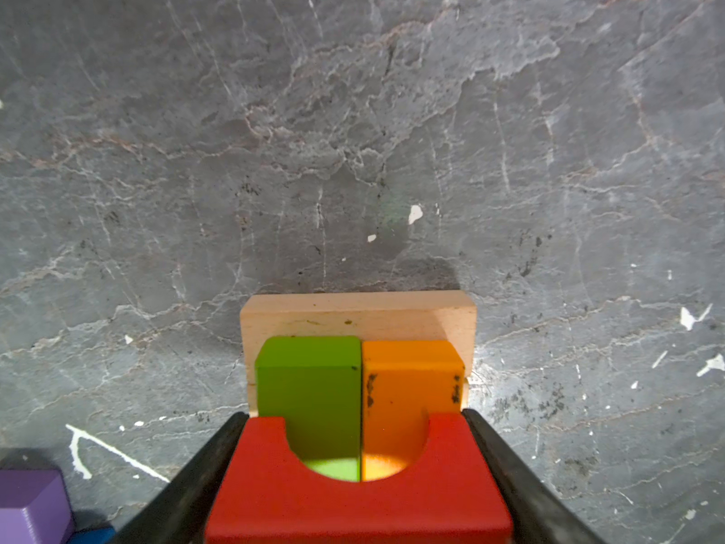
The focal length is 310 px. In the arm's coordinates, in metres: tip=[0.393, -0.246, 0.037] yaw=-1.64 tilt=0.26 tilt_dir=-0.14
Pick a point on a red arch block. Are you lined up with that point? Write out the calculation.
Red arch block: pixel (358, 500)
Spot straight below the gripper: (352, 434)
Gap right in the picture ~ 0.000 m
Gap up in the picture ~ 0.011 m (measured in the arm's xy plane; from this camera angle, the point appears below the landing spot)
Picture right, in the arm's axes = (cos(yaw), sin(yaw)) = (cos(-1.64), sin(-1.64)) = (-0.069, -0.998)
Picture up, in the arm's axes = (-sin(yaw), cos(yaw)) = (0.998, -0.069)
Move = gap right * picture right + gap up * picture up = 0.000 * (-0.069, -0.998) + 0.011 * (0.998, -0.069) = (0.011, -0.001) m
Goal = tip + move = (0.393, -0.246) + (0.011, -0.001) = (0.404, -0.247) m
Distance to move = sqrt(0.011**2 + (-0.001)**2) = 0.011 m
Lined up (within 0.02 m)? 0.011 < 0.02, so yes
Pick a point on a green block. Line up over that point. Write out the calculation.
Green block: pixel (306, 377)
Spot straight below the gripper: (352, 434)
Gap right in the picture ~ -0.014 m
Gap up in the picture ~ 0.022 m
Picture right, in the arm's axes = (cos(yaw), sin(yaw)) = (cos(-1.64), sin(-1.64)) = (-0.069, -0.998)
Picture up, in the arm's axes = (-sin(yaw), cos(yaw)) = (0.998, -0.069)
Move = gap right * picture right + gap up * picture up = -0.014 * (-0.069, -0.998) + 0.022 * (0.998, -0.069) = (0.023, 0.012) m
Goal = tip + move = (0.393, -0.246) + (0.023, 0.012) = (0.416, -0.234) m
Distance to move = sqrt(0.023**2 + 0.012**2) = 0.026 m
Lined up before moving (within 0.02 m)? 0.026 >= 0.02, so no
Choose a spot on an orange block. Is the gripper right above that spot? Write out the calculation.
Orange block: pixel (410, 377)
Spot straight below the gripper: (352, 434)
Gap right in the picture ~ 0.016 m
Gap up in the picture ~ 0.021 m
Picture right, in the arm's axes = (cos(yaw), sin(yaw)) = (cos(-1.64), sin(-1.64)) = (-0.069, -0.998)
Picture up, in the arm's axes = (-sin(yaw), cos(yaw)) = (0.998, -0.069)
Move = gap right * picture right + gap up * picture up = 0.016 * (-0.069, -0.998) + 0.021 * (0.998, -0.069) = (0.020, -0.017) m
Goal = tip + move = (0.393, -0.246) + (0.020, -0.017) = (0.413, -0.263) m
Distance to move = sqrt(0.020**2 + (-0.017)**2) = 0.026 m
Lined up (within 0.02 m)? 0.026 >= 0.02, so no
